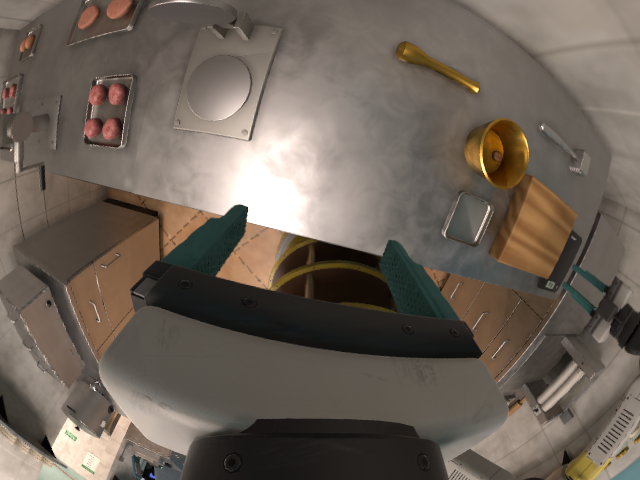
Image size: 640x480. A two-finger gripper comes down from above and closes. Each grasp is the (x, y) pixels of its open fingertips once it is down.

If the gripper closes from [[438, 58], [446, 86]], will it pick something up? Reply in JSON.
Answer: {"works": true}

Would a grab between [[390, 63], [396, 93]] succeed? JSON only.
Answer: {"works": false, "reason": "misses"}

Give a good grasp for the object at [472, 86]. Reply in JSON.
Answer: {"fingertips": [[433, 82], [438, 56]]}

